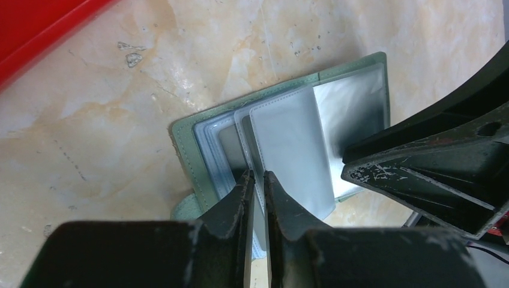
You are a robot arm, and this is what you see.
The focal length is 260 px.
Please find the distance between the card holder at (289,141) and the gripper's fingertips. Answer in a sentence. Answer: The straight-line distance between the gripper tips and the card holder at (289,141) is 1.4 inches.
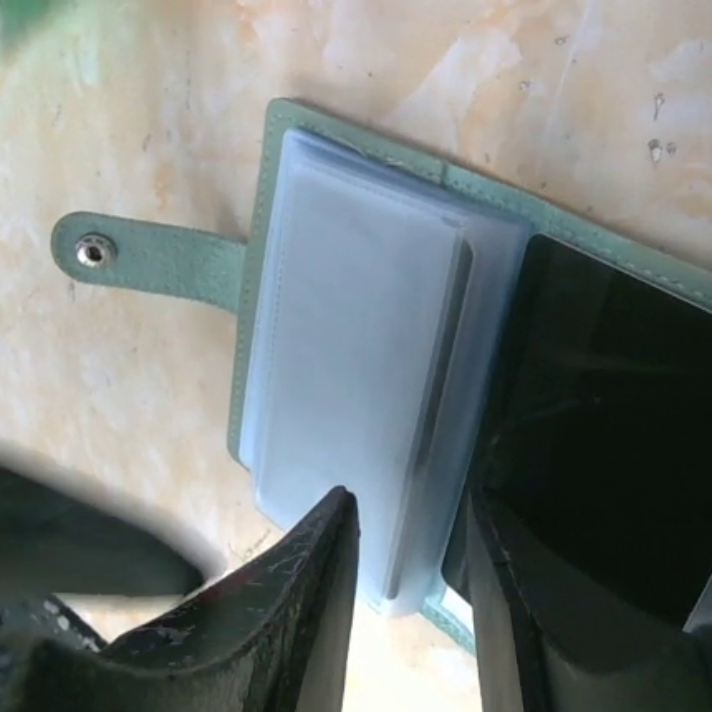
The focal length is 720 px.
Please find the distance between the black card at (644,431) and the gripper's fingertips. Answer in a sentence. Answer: The straight-line distance between the gripper tips and the black card at (644,431) is 1.9 inches.
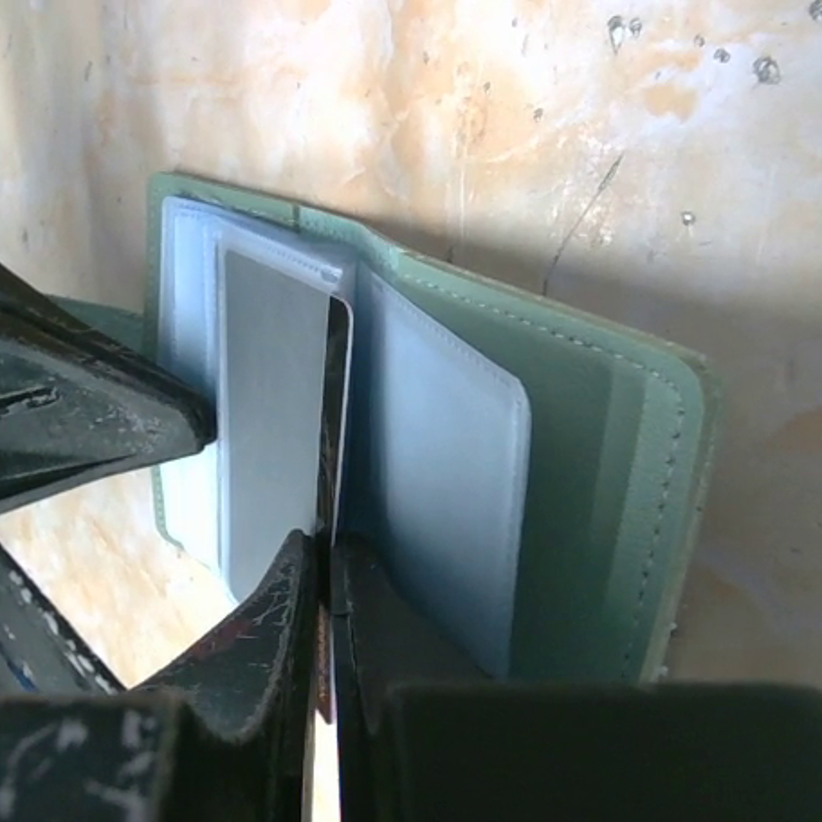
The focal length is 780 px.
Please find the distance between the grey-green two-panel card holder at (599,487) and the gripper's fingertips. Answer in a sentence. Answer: The straight-line distance between the gripper tips and the grey-green two-panel card holder at (599,487) is 2.2 inches.
